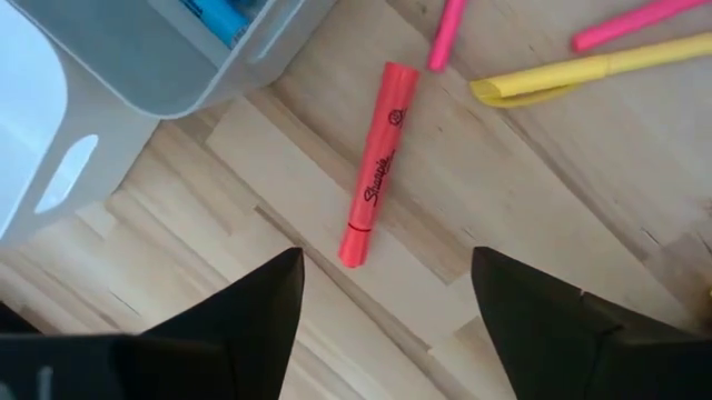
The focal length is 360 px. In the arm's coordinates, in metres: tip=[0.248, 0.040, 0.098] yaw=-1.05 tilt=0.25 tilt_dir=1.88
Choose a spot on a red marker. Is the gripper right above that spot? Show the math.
Red marker: pixel (398, 81)
Going straight down, the gripper lands at: (423, 183)
Gap right in the picture ≈ -0.013 m
Gap up in the picture ≈ 0.056 m
Picture right, in the arm's axes = (cos(yaw), sin(yaw)) = (cos(-1.05), sin(-1.05)) = (0.498, -0.867)
Picture up, in the arm's axes = (-sin(yaw), cos(yaw)) = (0.867, 0.498)
Move = gap right × picture right + gap up × picture up = -0.013 × (0.498, -0.867) + 0.056 × (0.867, 0.498) = (0.042, 0.039) m
Goal = tip + move = (0.248, 0.040) + (0.042, 0.039) = (0.290, 0.079) m
Length of the move = √(0.042² + 0.039²) = 0.057 m
Lined up (within 0.02 m)? 0.057 ≥ 0.02, so no
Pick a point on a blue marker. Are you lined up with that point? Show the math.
Blue marker: pixel (226, 22)
Going straight down, the gripper lands at: (423, 183)
Gap right in the picture ≈ -0.101 m
Gap up in the picture ≈ 0.086 m
Picture right, in the arm's axes = (cos(yaw), sin(yaw)) = (cos(-1.05), sin(-1.05)) = (0.498, -0.867)
Picture up, in the arm's axes = (-sin(yaw), cos(yaw)) = (0.867, 0.498)
Move = gap right × picture right + gap up × picture up = -0.101 × (0.498, -0.867) + 0.086 × (0.867, 0.498) = (0.024, 0.130) m
Goal = tip + move = (0.248, 0.040) + (0.024, 0.130) = (0.272, 0.170) m
Length of the move = √(0.024² + 0.130²) = 0.132 m
Lined up (within 0.02 m)? 0.132 ≥ 0.02, so no
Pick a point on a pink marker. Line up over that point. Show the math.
Pink marker: pixel (636, 16)
Going straight down, the gripper lands at: (423, 183)
Gap right in the picture ≈ 0.094 m
Gap up in the picture ≈ 0.085 m
Picture right, in the arm's axes = (cos(yaw), sin(yaw)) = (cos(-1.05), sin(-1.05)) = (0.498, -0.867)
Picture up, in the arm's axes = (-sin(yaw), cos(yaw)) = (0.867, 0.498)
Move = gap right × picture right + gap up × picture up = 0.094 × (0.498, -0.867) + 0.085 × (0.867, 0.498) = (0.121, -0.039) m
Goal = tip + move = (0.248, 0.040) + (0.121, -0.039) = (0.369, 0.001) m
Length of the move = √(0.121² + (-0.039)²) = 0.127 m
Lined up before the move (within 0.02 m)? 0.127 ≥ 0.02, so no
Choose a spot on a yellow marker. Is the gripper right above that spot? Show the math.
Yellow marker: pixel (530, 87)
Going straight down, the gripper lands at: (423, 183)
Gap right in the picture ≈ 0.050 m
Gap up in the picture ≈ 0.053 m
Picture right, in the arm's axes = (cos(yaw), sin(yaw)) = (cos(-1.05), sin(-1.05)) = (0.498, -0.867)
Picture up, in the arm's axes = (-sin(yaw), cos(yaw)) = (0.867, 0.498)
Move = gap right × picture right + gap up × picture up = 0.050 × (0.498, -0.867) + 0.053 × (0.867, 0.498) = (0.071, -0.017) m
Goal = tip + move = (0.248, 0.040) + (0.071, -0.017) = (0.319, 0.023) m
Length of the move = √(0.071² + (-0.017)²) = 0.073 m
Lined up (within 0.02 m)? 0.073 ≥ 0.02, so no
